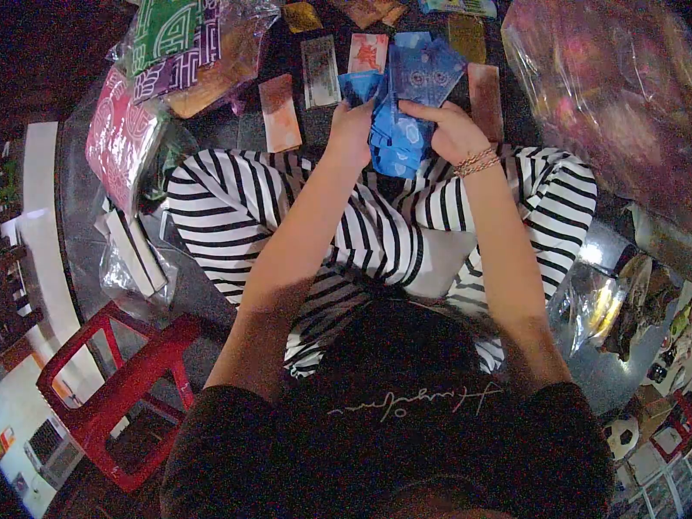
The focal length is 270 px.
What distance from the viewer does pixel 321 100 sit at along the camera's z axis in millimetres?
410

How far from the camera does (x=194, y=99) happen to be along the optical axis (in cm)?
35.2

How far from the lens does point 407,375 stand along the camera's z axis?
0.345 meters

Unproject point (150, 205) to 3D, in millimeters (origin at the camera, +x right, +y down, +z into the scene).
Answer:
(-512, -144, 551)

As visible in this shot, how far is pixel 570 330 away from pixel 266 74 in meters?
0.714

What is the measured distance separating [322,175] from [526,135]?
1.299 feet

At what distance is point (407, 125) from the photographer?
30.5 centimetres

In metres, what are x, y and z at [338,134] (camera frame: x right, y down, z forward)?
(-0.010, -0.151, 0.298)

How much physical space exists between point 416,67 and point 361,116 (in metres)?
0.109

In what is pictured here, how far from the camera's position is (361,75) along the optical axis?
0.978 feet

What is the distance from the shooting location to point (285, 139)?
446mm

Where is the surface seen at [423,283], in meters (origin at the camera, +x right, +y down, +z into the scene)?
(0.110, 0.034, 0.370)

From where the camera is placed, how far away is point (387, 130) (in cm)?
30.5

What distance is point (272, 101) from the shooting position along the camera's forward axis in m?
0.423

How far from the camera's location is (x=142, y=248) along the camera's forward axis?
57.3 cm
